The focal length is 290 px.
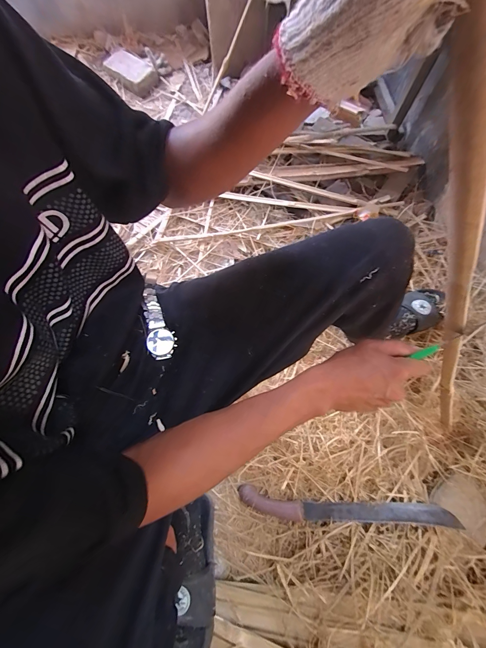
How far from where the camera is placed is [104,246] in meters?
0.323

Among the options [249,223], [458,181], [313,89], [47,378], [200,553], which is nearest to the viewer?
[313,89]

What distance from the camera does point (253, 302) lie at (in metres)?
0.361

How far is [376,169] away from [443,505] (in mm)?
969

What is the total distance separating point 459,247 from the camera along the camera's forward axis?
0.233 m

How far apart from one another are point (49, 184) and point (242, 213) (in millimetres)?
760

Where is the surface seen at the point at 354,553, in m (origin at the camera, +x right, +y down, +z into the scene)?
(0.208, 0.430, 0.535)

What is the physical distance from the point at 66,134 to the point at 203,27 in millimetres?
1705

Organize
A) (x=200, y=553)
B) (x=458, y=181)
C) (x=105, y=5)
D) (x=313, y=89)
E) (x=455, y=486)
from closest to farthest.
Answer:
(x=313, y=89) → (x=458, y=181) → (x=200, y=553) → (x=455, y=486) → (x=105, y=5)

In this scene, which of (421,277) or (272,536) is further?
(421,277)

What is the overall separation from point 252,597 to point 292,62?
0.753 m

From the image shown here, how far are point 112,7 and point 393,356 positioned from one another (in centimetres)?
209.3

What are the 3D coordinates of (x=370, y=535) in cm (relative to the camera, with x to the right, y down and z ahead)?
(24.5, 40.9, 55.3)

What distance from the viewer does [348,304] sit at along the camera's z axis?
342mm

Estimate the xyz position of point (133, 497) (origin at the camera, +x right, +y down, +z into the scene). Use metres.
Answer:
(-0.092, 0.146, 0.241)

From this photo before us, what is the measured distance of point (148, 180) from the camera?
282mm

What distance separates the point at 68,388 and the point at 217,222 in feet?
2.461

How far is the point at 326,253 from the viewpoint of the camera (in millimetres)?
337

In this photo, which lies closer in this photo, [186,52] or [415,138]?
[415,138]

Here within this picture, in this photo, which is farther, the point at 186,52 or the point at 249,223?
the point at 186,52

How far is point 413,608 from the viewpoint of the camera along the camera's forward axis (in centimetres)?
47.7

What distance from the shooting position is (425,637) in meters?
0.452

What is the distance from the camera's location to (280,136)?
0.216 meters
